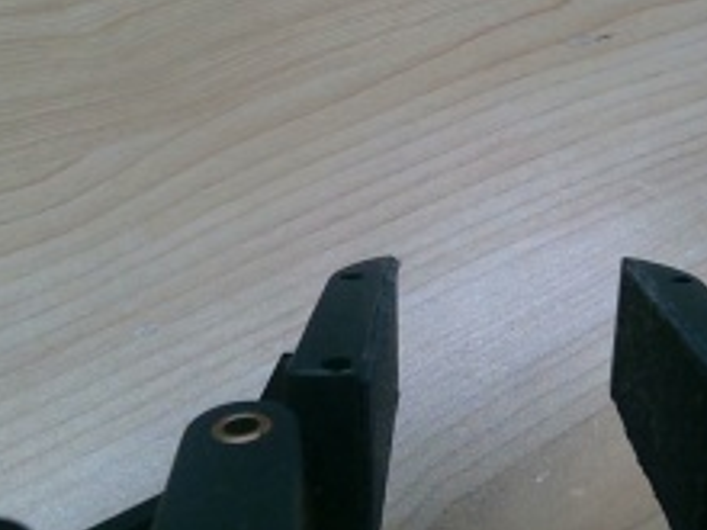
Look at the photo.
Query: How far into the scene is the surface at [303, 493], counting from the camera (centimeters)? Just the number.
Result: 6.3
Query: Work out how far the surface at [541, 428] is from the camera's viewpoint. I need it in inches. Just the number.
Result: 5.5
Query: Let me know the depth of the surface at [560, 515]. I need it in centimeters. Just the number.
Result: 12.9
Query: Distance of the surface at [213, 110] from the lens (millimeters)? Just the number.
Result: 195
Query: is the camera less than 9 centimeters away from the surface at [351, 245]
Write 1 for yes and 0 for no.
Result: 0
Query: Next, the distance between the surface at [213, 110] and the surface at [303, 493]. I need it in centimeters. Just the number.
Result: 15.0
